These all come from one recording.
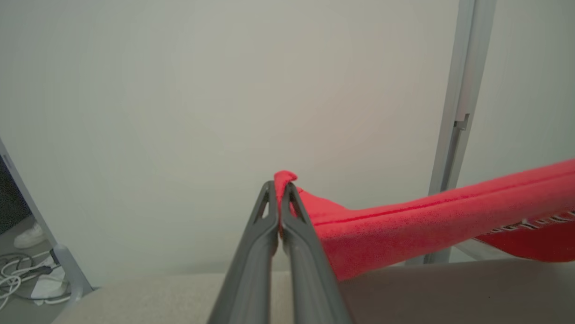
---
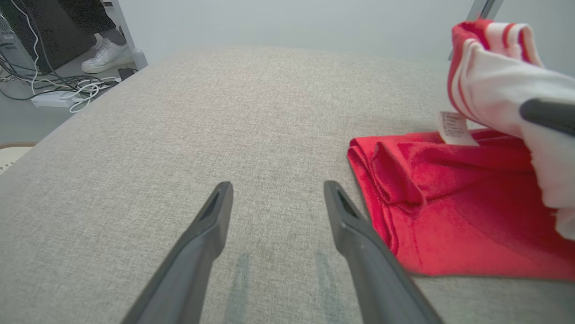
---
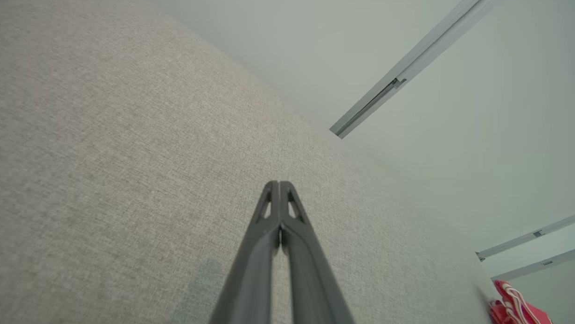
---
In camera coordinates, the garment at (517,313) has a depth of 33.2 centimeters.
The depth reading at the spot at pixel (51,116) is 14.0 centimeters.
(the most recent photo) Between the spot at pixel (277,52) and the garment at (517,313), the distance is 72.0 centimeters.
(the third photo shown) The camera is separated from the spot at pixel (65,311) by 9.5 centimeters.
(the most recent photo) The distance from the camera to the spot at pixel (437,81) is 63.6 centimeters.
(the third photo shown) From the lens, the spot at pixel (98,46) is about 20.3 centimeters away.
